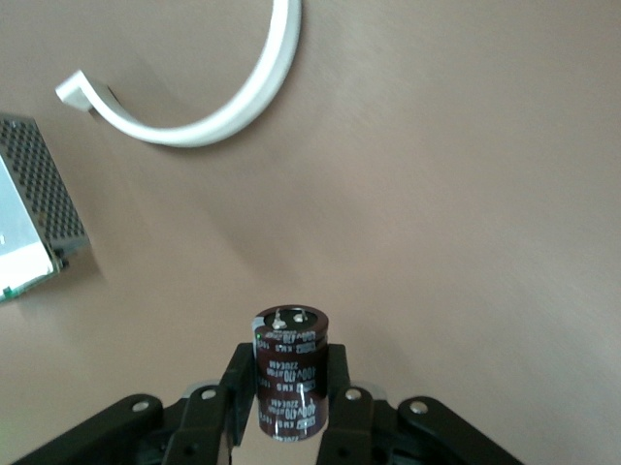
Distance of the spot at pixel column 361, row 387 from the lens, in m? Answer: about 0.122 m
Camera-to-spot at pixel column 537, row 354 range, in m? Answer: about 0.223 m
Depth reading at the spot at pixel column 307, row 121, in m? Answer: about 0.237 m
